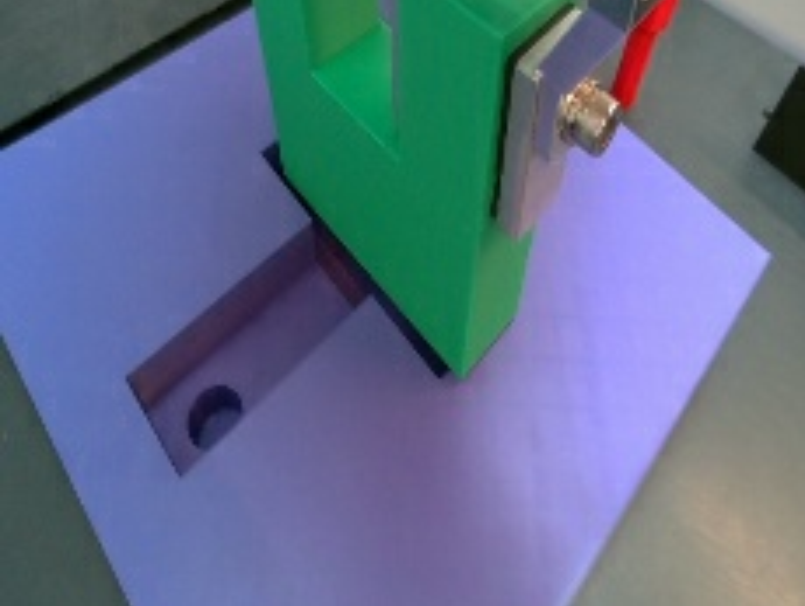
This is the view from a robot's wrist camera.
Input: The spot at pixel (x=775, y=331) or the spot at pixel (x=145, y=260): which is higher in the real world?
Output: the spot at pixel (x=145, y=260)
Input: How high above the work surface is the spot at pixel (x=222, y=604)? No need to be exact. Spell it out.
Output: five centimetres
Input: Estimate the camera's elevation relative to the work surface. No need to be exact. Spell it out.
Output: twenty-two centimetres
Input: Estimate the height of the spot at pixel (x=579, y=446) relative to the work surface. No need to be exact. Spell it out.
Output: five centimetres
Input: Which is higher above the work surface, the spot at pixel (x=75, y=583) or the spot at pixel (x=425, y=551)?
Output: the spot at pixel (x=425, y=551)
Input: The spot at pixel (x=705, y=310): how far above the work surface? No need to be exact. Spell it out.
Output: five centimetres
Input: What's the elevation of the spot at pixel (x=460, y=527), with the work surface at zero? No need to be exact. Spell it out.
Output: five centimetres
